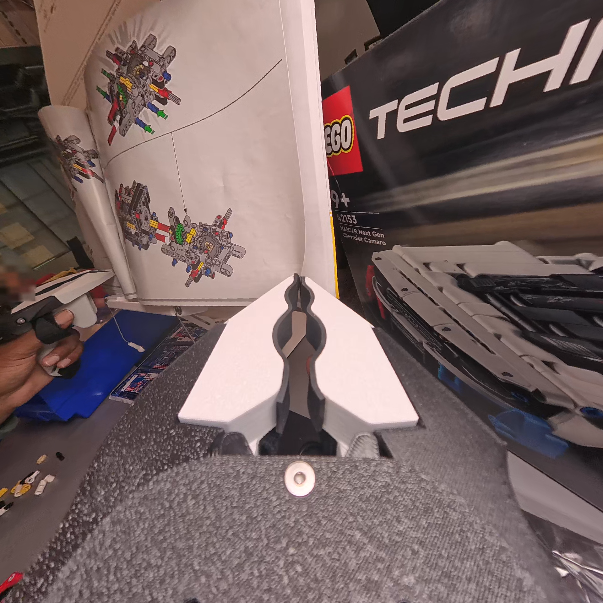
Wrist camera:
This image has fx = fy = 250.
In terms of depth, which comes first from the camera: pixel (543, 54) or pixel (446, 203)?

pixel (543, 54)

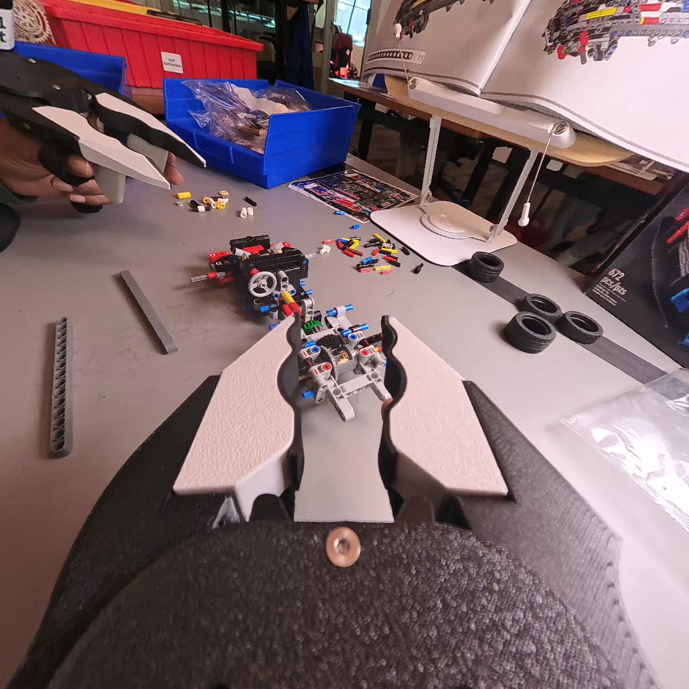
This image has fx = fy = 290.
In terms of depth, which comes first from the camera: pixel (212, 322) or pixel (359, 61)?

pixel (212, 322)

